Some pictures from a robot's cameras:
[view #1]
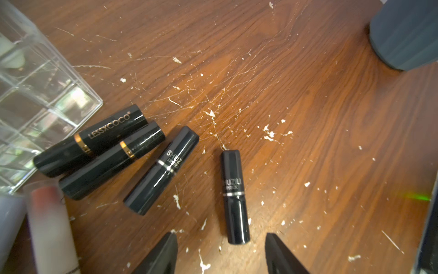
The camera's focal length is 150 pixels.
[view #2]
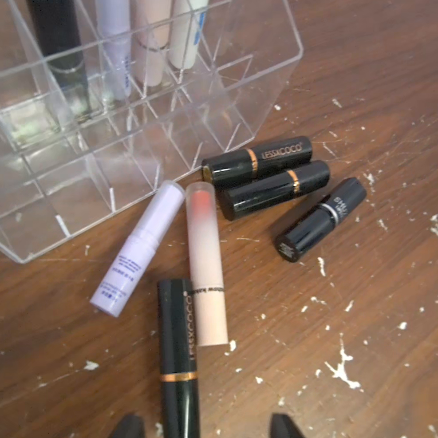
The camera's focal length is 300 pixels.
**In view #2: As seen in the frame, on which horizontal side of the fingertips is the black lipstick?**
Right.

